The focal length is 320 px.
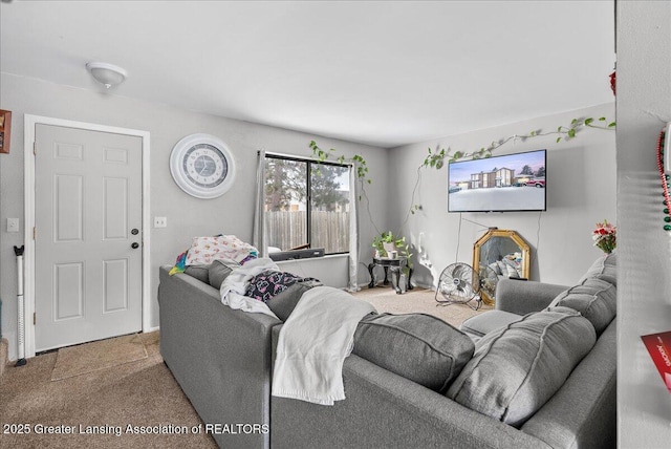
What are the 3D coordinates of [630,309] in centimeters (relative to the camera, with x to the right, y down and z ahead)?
(48, 14, 52)

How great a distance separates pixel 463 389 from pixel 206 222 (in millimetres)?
3361

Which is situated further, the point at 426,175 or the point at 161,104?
the point at 426,175

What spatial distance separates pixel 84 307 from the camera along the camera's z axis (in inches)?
115

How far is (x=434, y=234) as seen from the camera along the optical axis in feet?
15.8

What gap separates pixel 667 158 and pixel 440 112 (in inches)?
134

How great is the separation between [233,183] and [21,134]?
1795 millimetres

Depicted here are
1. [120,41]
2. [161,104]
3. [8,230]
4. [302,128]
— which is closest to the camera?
[120,41]

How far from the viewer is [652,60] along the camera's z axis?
491mm

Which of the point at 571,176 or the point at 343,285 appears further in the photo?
the point at 343,285

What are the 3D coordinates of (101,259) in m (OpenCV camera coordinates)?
(-2.17, 0.33, 2.98)

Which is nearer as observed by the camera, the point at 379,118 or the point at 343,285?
the point at 379,118

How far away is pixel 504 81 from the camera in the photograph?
2.77m

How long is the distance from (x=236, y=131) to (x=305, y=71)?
153 cm

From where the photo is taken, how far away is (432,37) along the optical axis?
2098mm

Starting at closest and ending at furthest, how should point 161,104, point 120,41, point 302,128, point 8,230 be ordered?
point 120,41 → point 8,230 → point 161,104 → point 302,128

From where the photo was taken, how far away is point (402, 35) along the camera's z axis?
2072 mm

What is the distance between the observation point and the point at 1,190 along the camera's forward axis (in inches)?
101

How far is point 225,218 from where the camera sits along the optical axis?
12.2ft

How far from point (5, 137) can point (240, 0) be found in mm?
2168

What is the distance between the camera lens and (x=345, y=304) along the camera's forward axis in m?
1.08

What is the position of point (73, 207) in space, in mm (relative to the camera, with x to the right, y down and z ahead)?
(-2323, -154, 2854)

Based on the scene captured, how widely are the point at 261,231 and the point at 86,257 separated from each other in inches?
67.0
